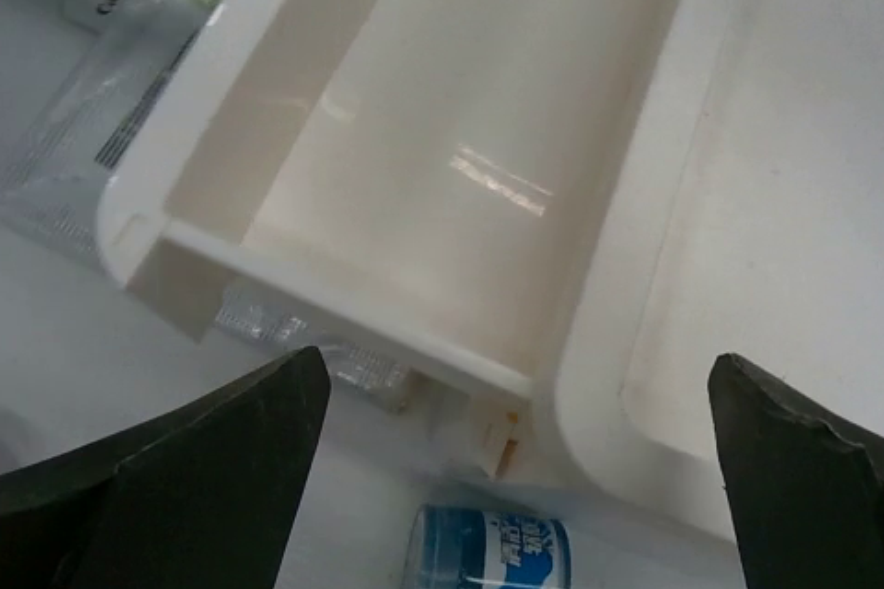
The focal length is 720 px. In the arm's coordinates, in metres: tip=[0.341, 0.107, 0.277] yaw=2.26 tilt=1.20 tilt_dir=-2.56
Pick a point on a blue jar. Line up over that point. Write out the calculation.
Blue jar: pixel (487, 575)
Where the gripper would land: (490, 388)
Gap right in the picture: about 0.032 m
Gap up in the picture: about -0.057 m
Picture right, in the arm's axes = (cos(yaw), sin(yaw)) = (cos(2.26), sin(2.26)) = (-0.636, 0.772)
Picture up, in the arm's axes = (-sin(yaw), cos(yaw)) = (-0.772, -0.636)
Move = gap right * picture right + gap up * picture up = 0.032 * (-0.636, 0.772) + (-0.057) * (-0.772, -0.636) = (0.024, 0.061) m
Target = tip + move = (0.341, 0.107) + (0.024, 0.061) = (0.365, 0.168) m
Distance to move = sqrt(0.024^2 + 0.061^2) = 0.066 m
Lined up already (within 0.02 m)? 0.066 >= 0.02, so no
